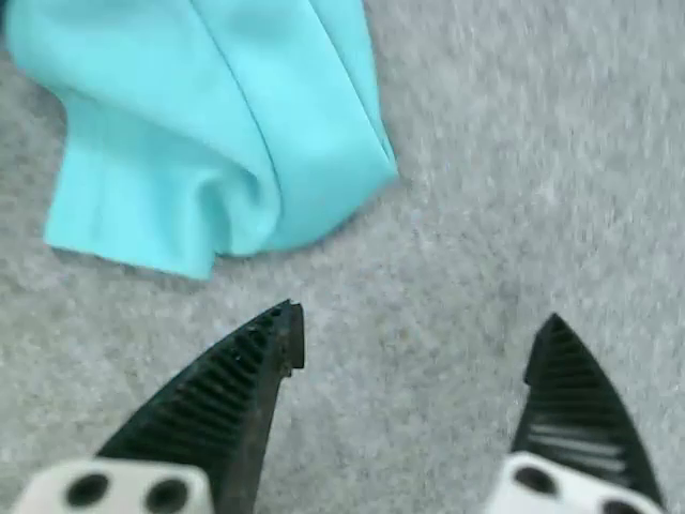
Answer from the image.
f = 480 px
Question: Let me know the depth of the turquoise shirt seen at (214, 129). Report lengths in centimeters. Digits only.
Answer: 20.0

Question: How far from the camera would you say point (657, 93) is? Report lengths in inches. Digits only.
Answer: 10.3

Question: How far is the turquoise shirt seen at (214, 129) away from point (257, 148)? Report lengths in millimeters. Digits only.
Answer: 19

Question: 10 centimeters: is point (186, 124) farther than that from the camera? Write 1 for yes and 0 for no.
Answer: 1

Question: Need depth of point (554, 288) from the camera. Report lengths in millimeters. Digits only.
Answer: 273

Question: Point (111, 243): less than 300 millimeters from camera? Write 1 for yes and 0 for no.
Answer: 1

